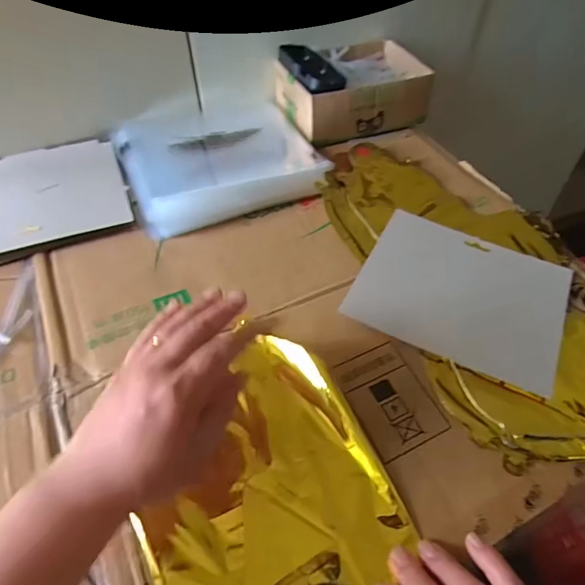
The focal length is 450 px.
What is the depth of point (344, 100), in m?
0.592
